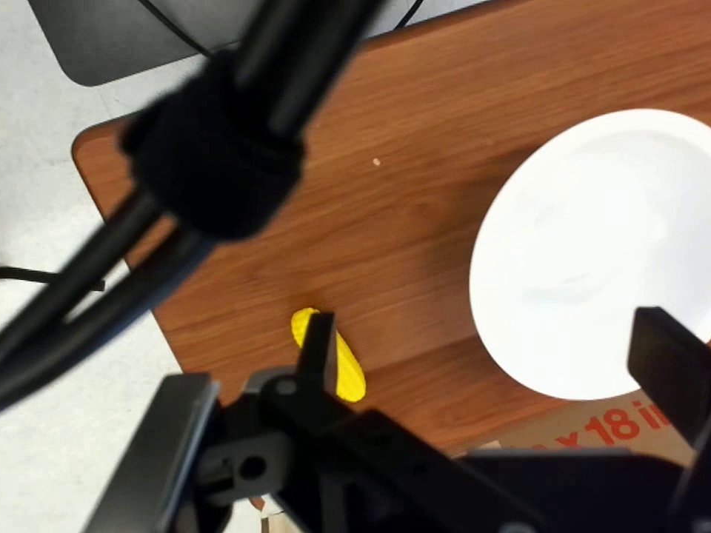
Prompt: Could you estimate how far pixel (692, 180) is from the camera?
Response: roughly 38.4 cm

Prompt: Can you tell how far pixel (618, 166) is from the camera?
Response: roughly 39.5 cm

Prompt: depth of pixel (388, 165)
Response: roughly 38.5 cm

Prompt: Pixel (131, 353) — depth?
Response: roughly 118.1 cm

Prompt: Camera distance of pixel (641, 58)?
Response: roughly 37.4 cm

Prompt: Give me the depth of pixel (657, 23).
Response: roughly 36.5 cm

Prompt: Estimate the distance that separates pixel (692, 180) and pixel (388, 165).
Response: roughly 22.4 cm

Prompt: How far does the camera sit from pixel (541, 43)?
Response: roughly 36.3 cm

